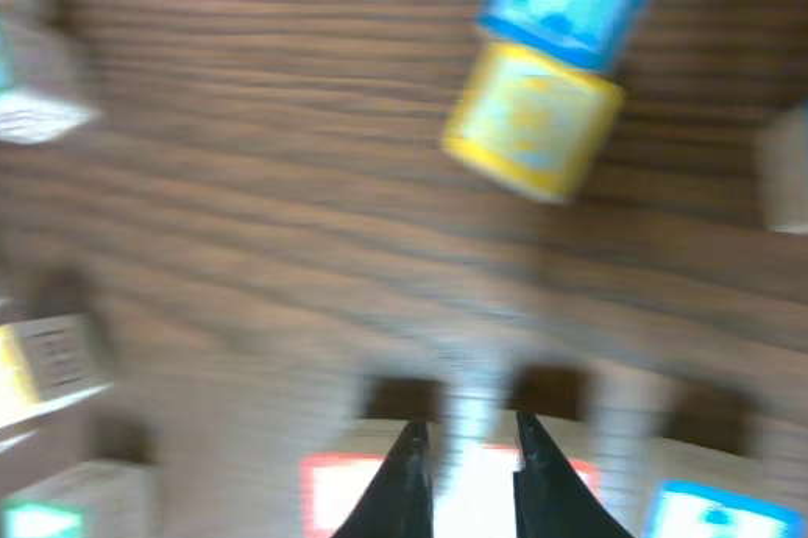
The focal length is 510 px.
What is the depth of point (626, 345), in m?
0.152
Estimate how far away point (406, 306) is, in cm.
16.5
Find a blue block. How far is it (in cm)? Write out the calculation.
Pixel: (576, 30)
Edge pixels: (492, 35), (627, 35)
Apparent size = 627 − 492 = 135 px
Physical size ≈ 3.3 cm
Distance from the camera = focal length × physical size ÷ apparent size = 510 × 3.3 ÷ 135 = 12.5 cm
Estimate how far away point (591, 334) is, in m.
0.154
